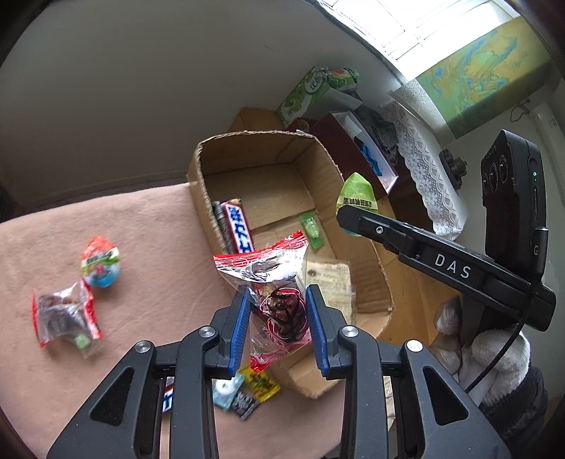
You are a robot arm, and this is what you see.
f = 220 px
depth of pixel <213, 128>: 71.0 centimeters
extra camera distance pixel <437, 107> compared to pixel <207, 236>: 62.7 centimeters
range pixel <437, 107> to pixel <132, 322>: 149.9 centimeters
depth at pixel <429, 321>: 94.4 centimeters
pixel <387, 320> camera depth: 23.1 centimeters
